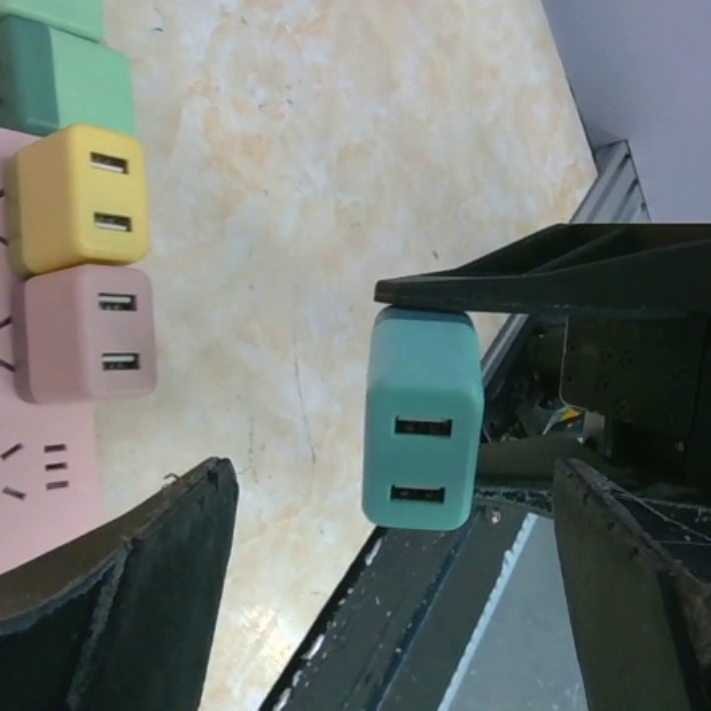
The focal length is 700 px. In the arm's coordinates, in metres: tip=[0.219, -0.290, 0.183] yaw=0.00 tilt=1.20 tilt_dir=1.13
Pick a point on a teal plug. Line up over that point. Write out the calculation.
Teal plug: at (425, 393)
Spot straight below the gripper: (93, 476)
Error right in the picture ≈ 0.003 m
Error up in the picture ≈ 0.017 m
Picture right, in the arm's axes = (cos(yaw), sin(yaw)) = (cos(0.00), sin(0.00)) = (1.000, 0.000)
Picture up, in the arm's axes = (-sin(yaw), cos(yaw)) = (0.000, 1.000)
Move = error right × picture right + error up × picture up = 0.003 × (1.000, 0.000) + 0.017 × (0.000, 1.000) = (0.003, 0.017) m
New position = tip + move = (0.219, -0.290) + (0.003, 0.017) = (0.222, -0.273) m
Distance to move = √(0.003² + 0.017²) = 0.017 m
Lined up to begin with (within 0.02 m)? 0.017 < 0.02, so yes
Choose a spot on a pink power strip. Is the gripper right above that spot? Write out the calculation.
Pink power strip: at (13, 446)
Spot straight below the gripper: (93, 476)
Error right in the picture ≈ -0.028 m
Error up in the picture ≈ 0.009 m
Picture right, in the arm's axes = (cos(yaw), sin(yaw)) = (cos(0.00), sin(0.00)) = (1.000, 0.000)
Picture up, in the arm's axes = (-sin(yaw), cos(yaw)) = (0.000, 1.000)
Move = error right × picture right + error up × picture up = -0.028 × (1.000, 0.000) + 0.009 × (0.000, 1.000) = (-0.028, 0.009) m
New position = tip + move = (0.219, -0.290) + (-0.028, 0.009) = (0.191, -0.281) m
Distance to move = √((-0.028)² + 0.009²) = 0.029 m
Lined up (within 0.02 m)? 0.029 ≥ 0.02, so no
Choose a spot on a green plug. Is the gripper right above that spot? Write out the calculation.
Green plug: at (57, 79)
Spot straight below the gripper: (93, 476)
Error right in the picture ≈ -0.025 m
Error up in the picture ≈ 0.138 m
Picture right, in the arm's axes = (cos(yaw), sin(yaw)) = (cos(0.00), sin(0.00)) = (1.000, 0.000)
Picture up, in the arm's axes = (-sin(yaw), cos(yaw)) = (0.000, 1.000)
Move = error right × picture right + error up × picture up = -0.025 × (1.000, 0.000) + 0.138 × (0.000, 1.000) = (-0.025, 0.138) m
New position = tip + move = (0.219, -0.290) + (-0.025, 0.138) = (0.194, -0.152) m
Distance to move = √((-0.025)² + 0.138²) = 0.140 m
Lined up (within 0.02 m)? 0.140 ≥ 0.02, so no
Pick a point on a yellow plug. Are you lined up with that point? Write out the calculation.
Yellow plug: at (76, 172)
Spot straight below the gripper: (93, 476)
Error right in the picture ≈ -0.033 m
Error up in the picture ≈ 0.087 m
Picture right, in the arm's axes = (cos(yaw), sin(yaw)) = (cos(0.00), sin(0.00)) = (1.000, 0.000)
Picture up, in the arm's axes = (-sin(yaw), cos(yaw)) = (0.000, 1.000)
Move = error right × picture right + error up × picture up = -0.033 × (1.000, 0.000) + 0.087 × (0.000, 1.000) = (-0.033, 0.087) m
New position = tip + move = (0.219, -0.290) + (-0.033, 0.087) = (0.186, -0.203) m
Distance to move = √((-0.033)² + 0.087²) = 0.093 m
Lined up (within 0.02 m)? 0.093 ≥ 0.02, so no
